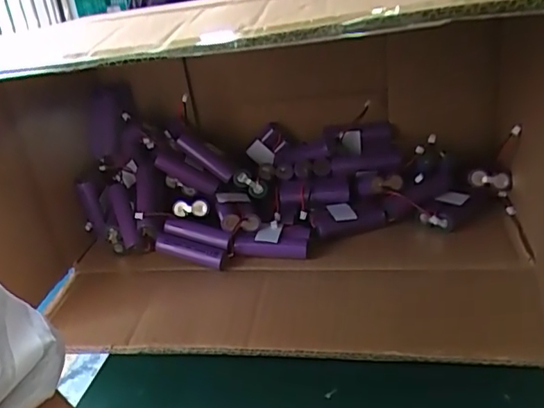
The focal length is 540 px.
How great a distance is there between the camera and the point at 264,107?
613mm

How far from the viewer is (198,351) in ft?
1.26

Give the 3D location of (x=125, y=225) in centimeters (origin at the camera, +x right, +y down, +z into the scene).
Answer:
(-13.6, 2.0, 49.0)

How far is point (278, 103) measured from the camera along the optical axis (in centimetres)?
58.4

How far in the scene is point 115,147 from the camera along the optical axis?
538 millimetres

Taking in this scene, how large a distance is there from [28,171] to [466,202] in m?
0.39

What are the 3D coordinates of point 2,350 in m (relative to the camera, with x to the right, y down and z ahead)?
(-0.122, 0.066, 0.237)

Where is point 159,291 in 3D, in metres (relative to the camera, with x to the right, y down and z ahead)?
(-0.097, 0.075, 0.459)

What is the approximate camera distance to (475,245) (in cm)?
46.3

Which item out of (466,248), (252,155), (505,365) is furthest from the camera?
(252,155)

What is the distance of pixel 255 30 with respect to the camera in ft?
0.96

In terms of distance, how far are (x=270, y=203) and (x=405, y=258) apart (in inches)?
5.20

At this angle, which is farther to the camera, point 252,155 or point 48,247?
point 252,155

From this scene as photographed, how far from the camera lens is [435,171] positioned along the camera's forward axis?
49.4 cm

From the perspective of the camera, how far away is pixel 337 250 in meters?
0.47

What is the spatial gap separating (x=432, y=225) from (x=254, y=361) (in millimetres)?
214

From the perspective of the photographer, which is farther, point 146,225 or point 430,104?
point 430,104

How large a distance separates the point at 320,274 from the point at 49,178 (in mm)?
250

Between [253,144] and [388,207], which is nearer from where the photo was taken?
[388,207]

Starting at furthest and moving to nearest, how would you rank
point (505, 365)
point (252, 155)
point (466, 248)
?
point (252, 155) → point (466, 248) → point (505, 365)

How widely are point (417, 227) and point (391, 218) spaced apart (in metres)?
0.03

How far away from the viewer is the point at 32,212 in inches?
18.35

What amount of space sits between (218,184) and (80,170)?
0.14 metres
